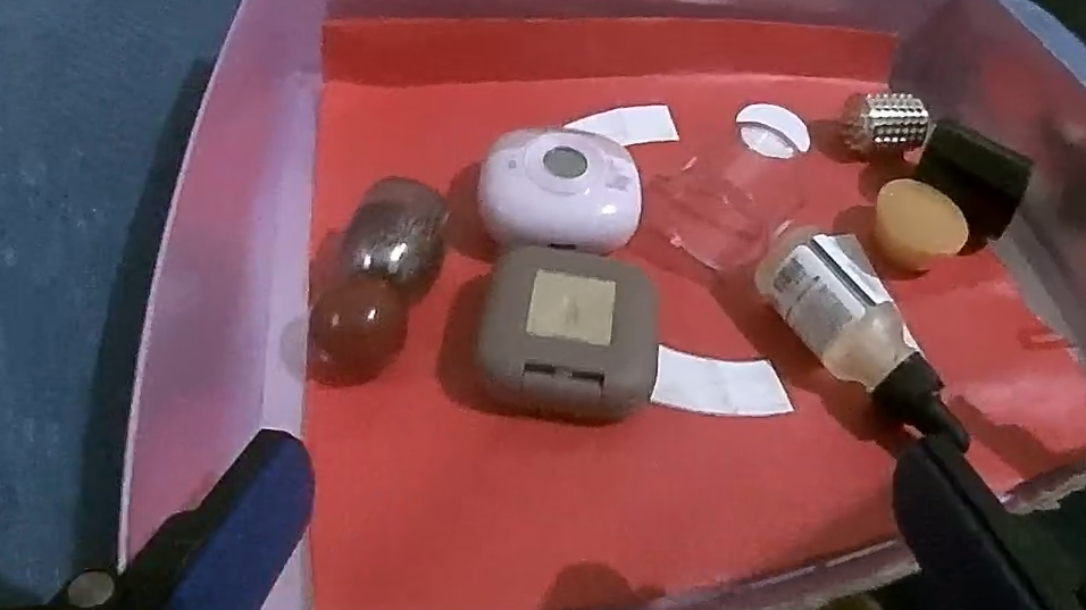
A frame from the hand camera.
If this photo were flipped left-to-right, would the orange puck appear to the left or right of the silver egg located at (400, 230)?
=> left
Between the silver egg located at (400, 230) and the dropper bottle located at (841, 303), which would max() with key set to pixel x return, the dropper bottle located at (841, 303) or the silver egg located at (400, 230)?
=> the dropper bottle
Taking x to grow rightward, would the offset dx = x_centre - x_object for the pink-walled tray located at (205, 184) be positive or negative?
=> positive
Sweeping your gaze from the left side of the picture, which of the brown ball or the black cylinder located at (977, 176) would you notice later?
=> the black cylinder
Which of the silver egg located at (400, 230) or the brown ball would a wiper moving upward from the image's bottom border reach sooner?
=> the brown ball
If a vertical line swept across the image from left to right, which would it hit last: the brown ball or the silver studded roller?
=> the silver studded roller
